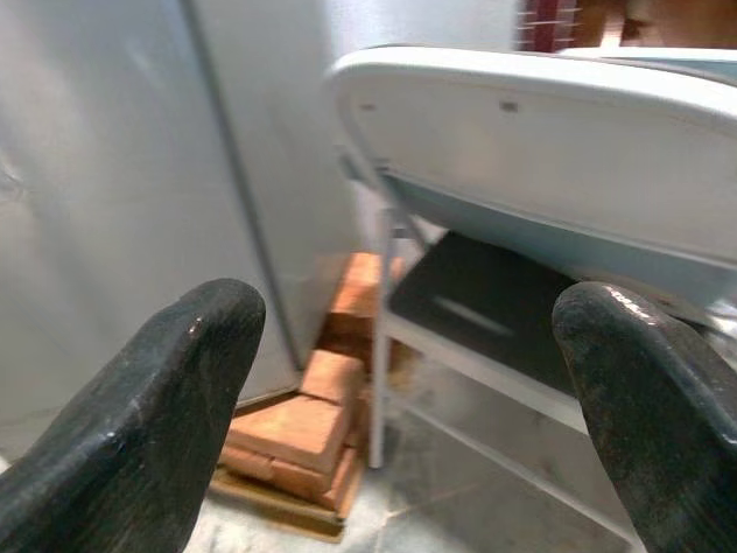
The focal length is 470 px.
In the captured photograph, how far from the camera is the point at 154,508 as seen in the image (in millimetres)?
63

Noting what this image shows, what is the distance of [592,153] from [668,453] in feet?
0.964

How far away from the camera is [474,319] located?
1.868 ft

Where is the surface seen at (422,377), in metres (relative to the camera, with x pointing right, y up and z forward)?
(0.111, -0.209, 0.978)

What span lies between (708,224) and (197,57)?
0.449m

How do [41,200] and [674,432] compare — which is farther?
[41,200]

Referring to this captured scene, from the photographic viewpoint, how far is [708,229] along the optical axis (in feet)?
1.069

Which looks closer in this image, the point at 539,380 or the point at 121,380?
the point at 121,380

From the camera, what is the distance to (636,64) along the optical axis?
26.4 centimetres

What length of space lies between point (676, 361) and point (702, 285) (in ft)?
1.353

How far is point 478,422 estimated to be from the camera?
0.896 meters

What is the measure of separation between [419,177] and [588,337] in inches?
16.24

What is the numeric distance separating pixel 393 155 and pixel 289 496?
2.028 feet

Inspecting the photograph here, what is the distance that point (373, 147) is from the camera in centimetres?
47.3

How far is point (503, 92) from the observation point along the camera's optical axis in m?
0.314

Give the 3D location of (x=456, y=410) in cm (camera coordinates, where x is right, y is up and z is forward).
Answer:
(17.0, -26.0, 91.8)

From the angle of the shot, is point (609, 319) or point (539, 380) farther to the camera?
point (539, 380)

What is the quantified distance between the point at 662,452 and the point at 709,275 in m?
0.389

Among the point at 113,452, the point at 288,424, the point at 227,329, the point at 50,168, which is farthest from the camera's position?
the point at 288,424

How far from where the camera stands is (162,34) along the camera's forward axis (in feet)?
1.375

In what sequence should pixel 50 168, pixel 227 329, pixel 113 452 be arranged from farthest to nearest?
pixel 50 168 > pixel 227 329 > pixel 113 452

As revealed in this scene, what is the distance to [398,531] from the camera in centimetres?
80.0

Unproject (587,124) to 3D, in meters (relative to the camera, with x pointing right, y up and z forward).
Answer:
(0.139, 0.097, 0.297)
